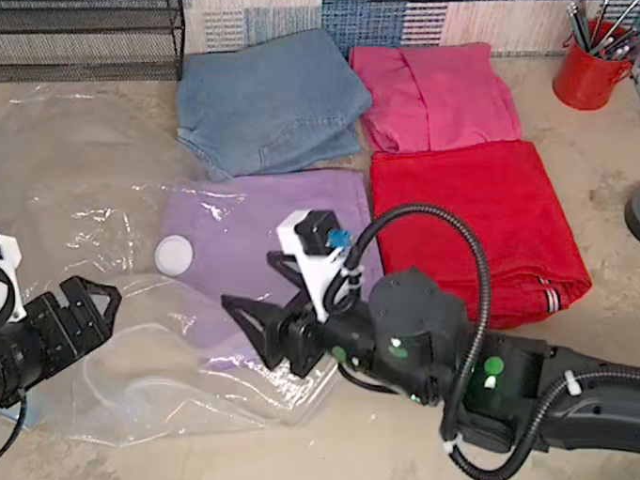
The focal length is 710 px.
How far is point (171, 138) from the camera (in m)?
1.069
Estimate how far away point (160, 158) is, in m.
1.058
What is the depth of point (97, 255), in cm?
95.5
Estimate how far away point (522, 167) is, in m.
1.035
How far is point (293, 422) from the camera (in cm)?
85.4
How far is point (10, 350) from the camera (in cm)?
59.2
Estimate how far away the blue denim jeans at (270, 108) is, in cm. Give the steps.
Real size ≈ 29.5 cm
Edges: (177, 133), (362, 83)
Size in the image = sqrt((362 - 177)^2 + (133 - 83)^2) = 192 px
Distance from the camera = focal length * real size / size in the image = 710 * 29.5 / 192 = 109.1 cm
